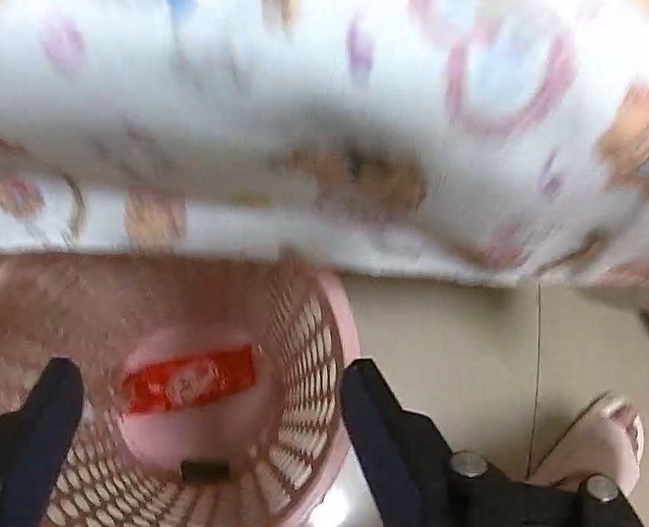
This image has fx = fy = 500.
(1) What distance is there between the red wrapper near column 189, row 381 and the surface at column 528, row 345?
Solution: Best guess: 35.7 centimeters.
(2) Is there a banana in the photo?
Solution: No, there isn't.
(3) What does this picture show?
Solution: A dark gripper is held over a pink perforated basket with a red wrapper and a small dark object inside, next to white fabric with a colorful print.
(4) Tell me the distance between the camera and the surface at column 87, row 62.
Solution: It's 7.8 centimeters away.
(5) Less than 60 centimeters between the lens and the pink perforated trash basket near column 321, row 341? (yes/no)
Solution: Yes
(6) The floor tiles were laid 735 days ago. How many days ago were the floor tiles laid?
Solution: 735 days ago
